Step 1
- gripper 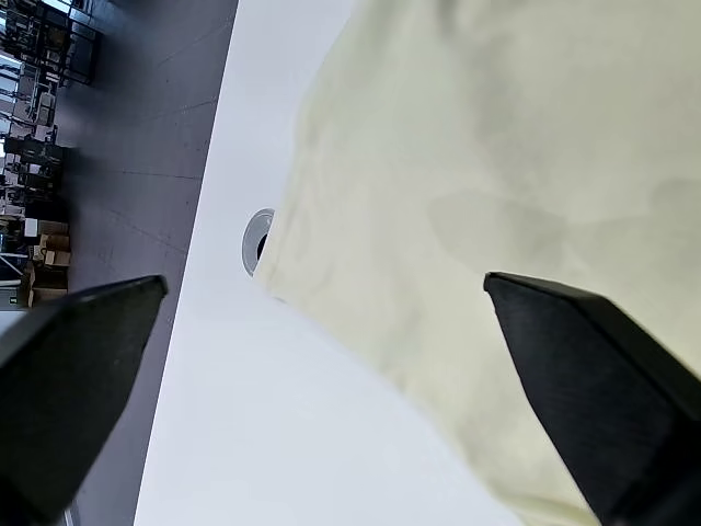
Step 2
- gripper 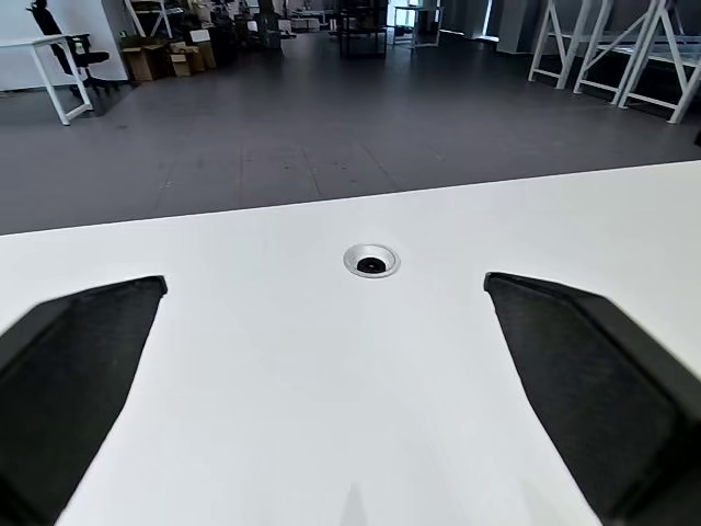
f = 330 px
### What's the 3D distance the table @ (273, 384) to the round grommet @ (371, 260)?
17.8 cm

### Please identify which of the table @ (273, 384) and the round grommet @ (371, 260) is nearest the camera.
The table

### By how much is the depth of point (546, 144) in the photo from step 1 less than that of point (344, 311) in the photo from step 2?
16.5 cm

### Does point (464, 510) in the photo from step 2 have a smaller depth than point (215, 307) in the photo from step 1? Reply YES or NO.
YES

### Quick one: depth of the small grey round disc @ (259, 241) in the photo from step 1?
30.8 cm

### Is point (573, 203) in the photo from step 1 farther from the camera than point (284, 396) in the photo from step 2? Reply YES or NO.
NO

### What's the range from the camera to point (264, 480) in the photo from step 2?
20.0 cm

